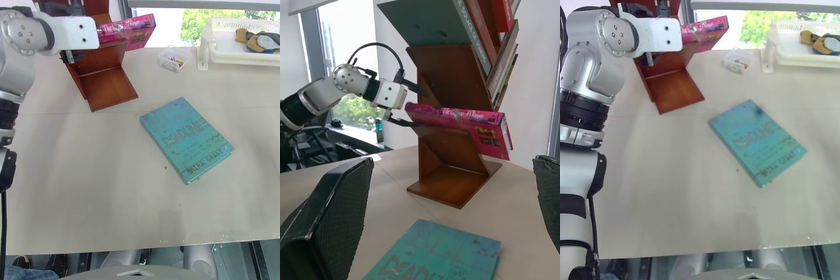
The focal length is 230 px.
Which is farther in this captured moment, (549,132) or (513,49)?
(549,132)

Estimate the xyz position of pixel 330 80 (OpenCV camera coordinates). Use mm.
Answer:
(-174, -117, 455)

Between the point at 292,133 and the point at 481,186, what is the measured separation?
0.455 metres

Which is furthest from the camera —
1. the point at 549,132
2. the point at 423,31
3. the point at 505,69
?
the point at 549,132

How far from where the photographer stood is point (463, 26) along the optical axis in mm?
375

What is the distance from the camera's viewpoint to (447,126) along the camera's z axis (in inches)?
19.10

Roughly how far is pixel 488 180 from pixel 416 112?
11.02 inches

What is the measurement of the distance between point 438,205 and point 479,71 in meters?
0.308

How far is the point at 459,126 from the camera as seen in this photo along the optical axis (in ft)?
1.521

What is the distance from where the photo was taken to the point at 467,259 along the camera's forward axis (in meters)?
0.339

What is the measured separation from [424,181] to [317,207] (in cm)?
56.3

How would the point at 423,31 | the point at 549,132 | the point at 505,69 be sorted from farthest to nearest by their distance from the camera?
the point at 549,132, the point at 505,69, the point at 423,31

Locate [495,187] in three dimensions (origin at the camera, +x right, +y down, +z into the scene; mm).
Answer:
(197, 124, 585)

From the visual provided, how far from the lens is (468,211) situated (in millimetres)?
493

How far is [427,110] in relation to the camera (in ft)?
1.612

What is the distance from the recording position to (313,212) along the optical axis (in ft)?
0.208

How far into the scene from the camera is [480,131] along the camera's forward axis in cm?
43.9

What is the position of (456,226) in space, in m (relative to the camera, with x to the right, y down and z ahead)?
(0.072, 0.173, 0.456)

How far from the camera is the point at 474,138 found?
478mm

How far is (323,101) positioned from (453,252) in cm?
36.5

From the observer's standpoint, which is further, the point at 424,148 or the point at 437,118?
the point at 424,148

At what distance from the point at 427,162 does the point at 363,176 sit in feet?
1.836
